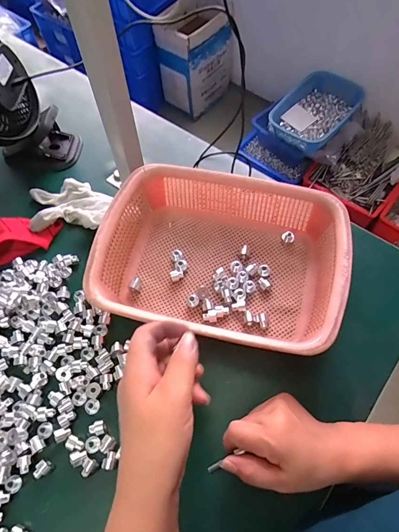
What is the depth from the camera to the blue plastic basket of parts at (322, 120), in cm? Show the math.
Edge pixels: (346, 78), (284, 141)
True span across the line of sight ≈ 33.2 cm
Apparent span = √((346 - 284)² + (141 - 78)²) = 88 px
Focal length ≈ 350 px
Distance = focal length × true span / apparent span = 350 × 33.2 / 88 = 132.0 cm
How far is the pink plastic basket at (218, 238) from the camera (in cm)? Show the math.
Edge pixels: (97, 228), (350, 283)
True span across the line of sight ≈ 33.1 cm
Apparent span = √((350 - 97)² + (283 - 228)²) = 259 px
Distance = focal length × true span / apparent span = 350 × 33.1 / 259 = 44.7 cm
